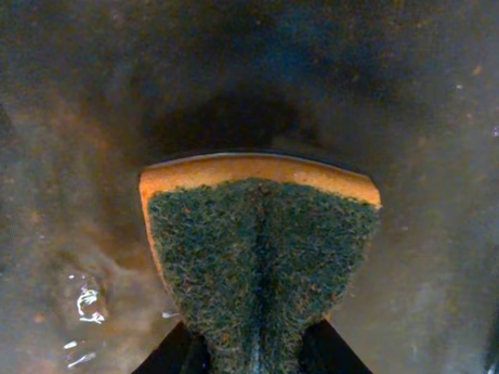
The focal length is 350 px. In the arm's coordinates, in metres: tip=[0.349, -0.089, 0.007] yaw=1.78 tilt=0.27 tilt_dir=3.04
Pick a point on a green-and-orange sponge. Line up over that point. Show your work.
Green-and-orange sponge: pixel (263, 260)
Going straight down, the gripper lands at: (252, 320)
Error right in the image: about 0.002 m
Error up in the image: about 0.022 m
Image right, in the arm's axes = (cos(yaw), sin(yaw)) = (cos(1.78), sin(1.78)) = (-0.208, 0.978)
Image up, in the arm's axes = (-sin(yaw), cos(yaw)) = (-0.978, -0.208)
Move = error right * image right + error up * image up = 0.002 * (-0.208, 0.978) + 0.022 * (-0.978, -0.208) = (-0.022, -0.003) m
New position = tip + move = (0.349, -0.089) + (-0.022, -0.003) = (0.327, -0.092) m
Distance to move = sqrt((-0.022)^2 + (-0.003)^2) = 0.022 m
Lined up before the move (within 0.02 m)? 0.022 >= 0.02, so no
